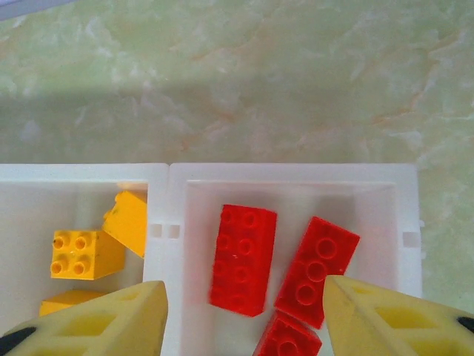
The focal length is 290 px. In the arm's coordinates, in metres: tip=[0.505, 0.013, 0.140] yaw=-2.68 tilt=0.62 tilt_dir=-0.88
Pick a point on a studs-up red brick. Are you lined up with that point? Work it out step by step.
Studs-up red brick: at (244, 246)
Going straight down, the gripper lands at: (266, 259)
Gap right in the picture ≈ -0.013 m
Gap up in the picture ≈ 0.008 m
Picture right, in the arm's axes = (cos(yaw), sin(yaw)) = (cos(-2.68), sin(-2.68)) = (-0.895, -0.445)
Picture up, in the arm's axes = (-sin(yaw), cos(yaw)) = (0.445, -0.895)
Move = gap right × picture right + gap up × picture up = -0.013 × (-0.895, -0.445) + 0.008 × (0.445, -0.895) = (0.015, -0.001) m
Target = tip + move = (0.505, 0.013) + (0.015, -0.001) = (0.520, 0.012) m
Distance to move = √(0.015² + (-0.001)²) = 0.015 m
Lined up (within 0.02 m)? 0.015 < 0.02, so yes
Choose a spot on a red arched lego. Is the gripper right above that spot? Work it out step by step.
Red arched lego: at (285, 337)
Going straight down, the gripper lands at: (266, 259)
Gap right in the picture ≈ 0.010 m
Gap up in the picture ≈ -0.050 m
Picture right, in the arm's axes = (cos(yaw), sin(yaw)) = (cos(-2.68), sin(-2.68)) = (-0.895, -0.445)
Picture up, in the arm's axes = (-sin(yaw), cos(yaw)) = (0.445, -0.895)
Move = gap right × picture right + gap up × picture up = 0.010 × (-0.895, -0.445) + (-0.050) × (0.445, -0.895) = (-0.031, 0.040) m
Target = tip + move = (0.505, 0.013) + (-0.031, 0.040) = (0.474, 0.053) m
Distance to move = √((-0.031)² + 0.040²) = 0.051 m
Lined up (within 0.02 m)? 0.051 ≥ 0.02, so no
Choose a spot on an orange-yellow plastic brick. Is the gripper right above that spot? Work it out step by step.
Orange-yellow plastic brick: at (84, 255)
Going straight down, the gripper lands at: (266, 259)
Gap right in the picture ≈ -0.120 m
Gap up in the picture ≈ 0.004 m
Picture right, in the arm's axes = (cos(yaw), sin(yaw)) = (cos(-2.68), sin(-2.68)) = (-0.895, -0.445)
Picture up, in the arm's axes = (-sin(yaw), cos(yaw)) = (0.445, -0.895)
Move = gap right × picture right + gap up × picture up = -0.120 × (-0.895, -0.445) + 0.004 × (0.445, -0.895) = (0.109, 0.050) m
Target = tip + move = (0.505, 0.013) + (0.109, 0.050) = (0.614, 0.063) m
Distance to move = √(0.109² + 0.050²) = 0.120 m
Lined up (within 0.02 m)? 0.120 ≥ 0.02, so no
